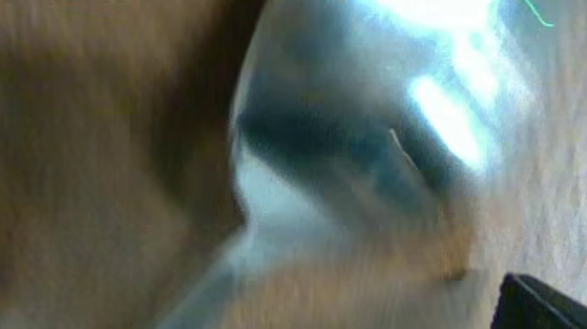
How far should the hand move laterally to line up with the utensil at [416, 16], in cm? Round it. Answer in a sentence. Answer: Measured sideways from the fingers, the position of the utensil at [416, 16] is 3cm to the right.
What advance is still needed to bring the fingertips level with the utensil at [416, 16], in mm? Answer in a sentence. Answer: In the gripper's forward direction, the gap from the tips to the utensil at [416, 16] measures 8mm.
